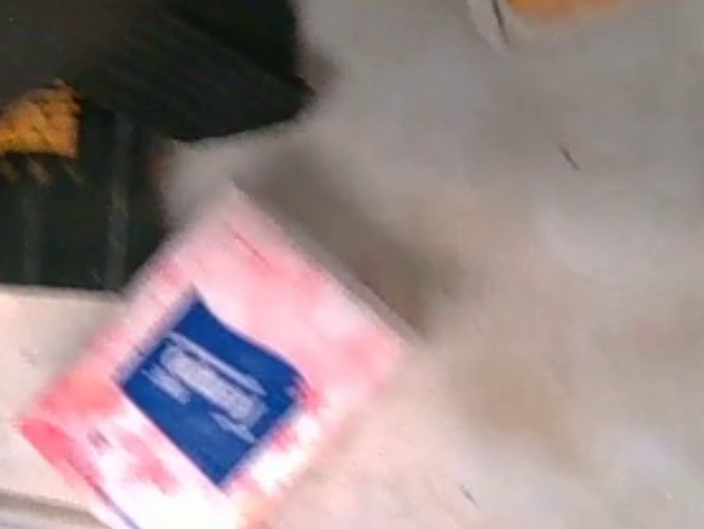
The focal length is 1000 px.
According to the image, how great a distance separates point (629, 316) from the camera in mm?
224

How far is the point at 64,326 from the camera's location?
239 mm

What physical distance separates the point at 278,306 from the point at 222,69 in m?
0.052

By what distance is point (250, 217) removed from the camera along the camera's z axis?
210mm

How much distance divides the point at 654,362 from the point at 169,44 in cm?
12.3

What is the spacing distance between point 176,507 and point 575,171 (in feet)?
0.368

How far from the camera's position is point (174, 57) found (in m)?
0.207

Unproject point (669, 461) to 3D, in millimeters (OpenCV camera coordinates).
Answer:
(68, 42, 224)

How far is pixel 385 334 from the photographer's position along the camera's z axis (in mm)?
203

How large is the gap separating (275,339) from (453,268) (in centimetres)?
4.7

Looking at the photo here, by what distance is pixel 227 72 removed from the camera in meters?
0.214

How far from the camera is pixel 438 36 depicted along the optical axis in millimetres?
227

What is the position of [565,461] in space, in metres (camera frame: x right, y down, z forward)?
(0.046, 0.043, 0.226)

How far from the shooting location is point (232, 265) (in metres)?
0.208
